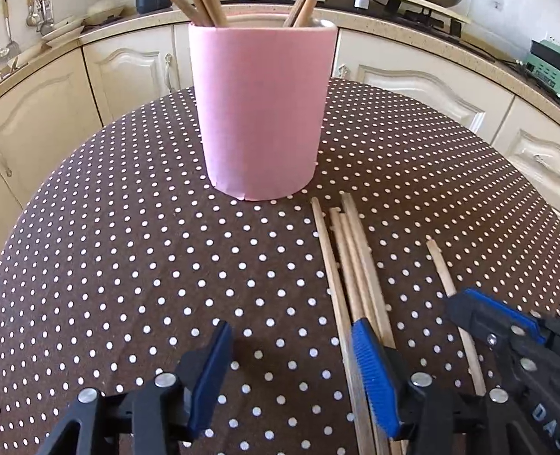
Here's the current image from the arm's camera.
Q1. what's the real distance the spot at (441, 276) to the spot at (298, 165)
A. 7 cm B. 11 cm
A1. B

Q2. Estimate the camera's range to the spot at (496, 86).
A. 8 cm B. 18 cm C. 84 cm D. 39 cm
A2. D

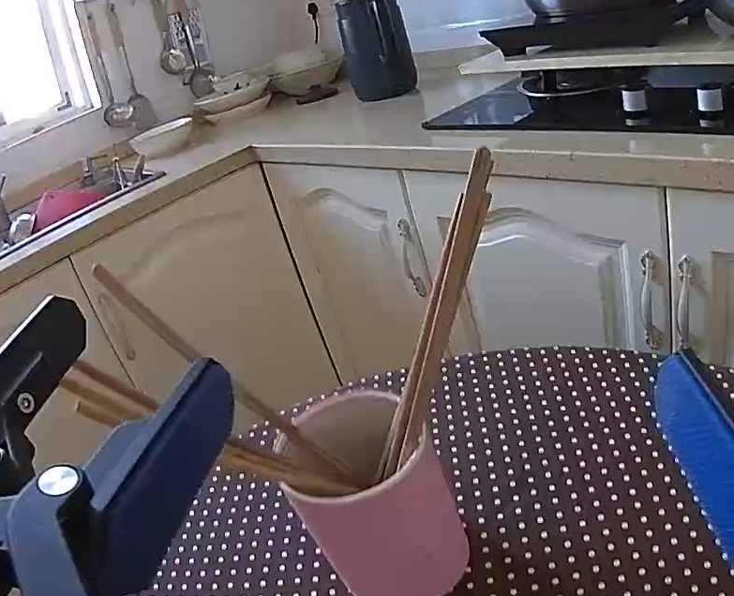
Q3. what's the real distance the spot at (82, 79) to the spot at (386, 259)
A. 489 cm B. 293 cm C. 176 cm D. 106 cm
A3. D

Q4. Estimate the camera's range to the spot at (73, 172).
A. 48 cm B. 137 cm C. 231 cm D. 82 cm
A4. B

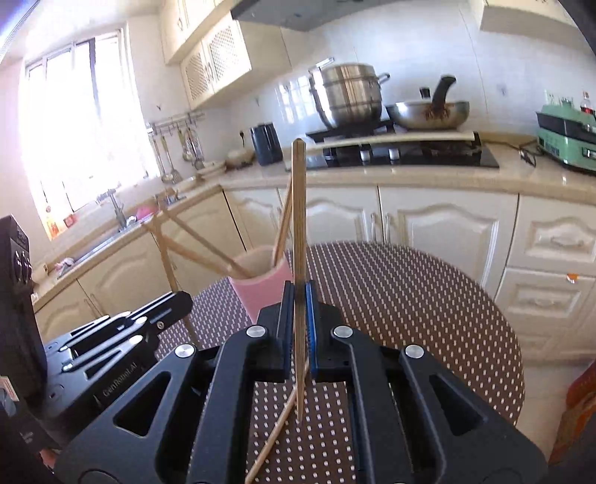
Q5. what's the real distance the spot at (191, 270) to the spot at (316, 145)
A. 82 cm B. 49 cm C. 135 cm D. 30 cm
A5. A

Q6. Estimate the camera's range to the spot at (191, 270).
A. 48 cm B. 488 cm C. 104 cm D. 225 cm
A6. C

